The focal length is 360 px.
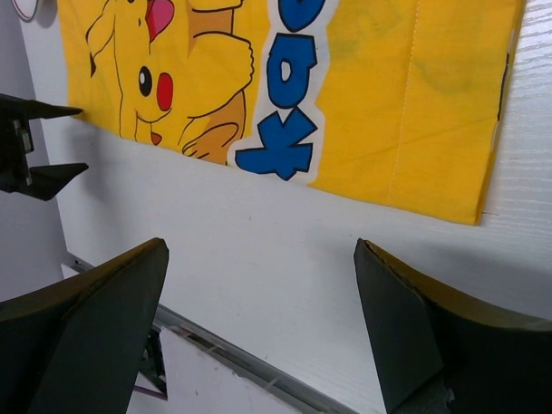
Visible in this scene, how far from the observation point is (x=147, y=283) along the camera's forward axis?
12.4 cm

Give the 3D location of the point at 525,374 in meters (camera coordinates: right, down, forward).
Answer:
(0.038, 0.026, 0.054)

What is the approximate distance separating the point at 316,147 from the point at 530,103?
0.114 meters

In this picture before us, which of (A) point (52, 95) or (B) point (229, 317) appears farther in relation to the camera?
(A) point (52, 95)

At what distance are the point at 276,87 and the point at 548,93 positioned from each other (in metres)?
0.153

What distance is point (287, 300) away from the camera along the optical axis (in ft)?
0.923

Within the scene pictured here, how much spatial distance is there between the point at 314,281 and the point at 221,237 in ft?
0.354

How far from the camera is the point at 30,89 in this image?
69.4cm

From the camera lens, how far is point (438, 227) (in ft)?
0.613

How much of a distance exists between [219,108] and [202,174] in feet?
0.220

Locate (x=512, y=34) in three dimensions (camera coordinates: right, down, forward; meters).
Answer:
(0.099, -0.072, 0.147)

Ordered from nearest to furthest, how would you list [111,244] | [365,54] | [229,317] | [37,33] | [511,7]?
[511,7], [365,54], [229,317], [111,244], [37,33]

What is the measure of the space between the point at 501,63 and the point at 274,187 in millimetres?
159

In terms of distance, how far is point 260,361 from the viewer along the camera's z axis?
1.071 feet

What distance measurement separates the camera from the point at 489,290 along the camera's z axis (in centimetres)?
17.5

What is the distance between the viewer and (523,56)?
0.147 meters

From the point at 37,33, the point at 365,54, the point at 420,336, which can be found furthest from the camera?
the point at 37,33

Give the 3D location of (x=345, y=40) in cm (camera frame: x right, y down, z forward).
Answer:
(3.9, -9.4, 19.9)

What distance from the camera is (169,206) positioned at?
1.257 feet

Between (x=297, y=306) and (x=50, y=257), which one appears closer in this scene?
(x=297, y=306)

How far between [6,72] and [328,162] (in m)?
0.741

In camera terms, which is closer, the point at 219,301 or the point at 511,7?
the point at 511,7

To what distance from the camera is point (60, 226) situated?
752mm
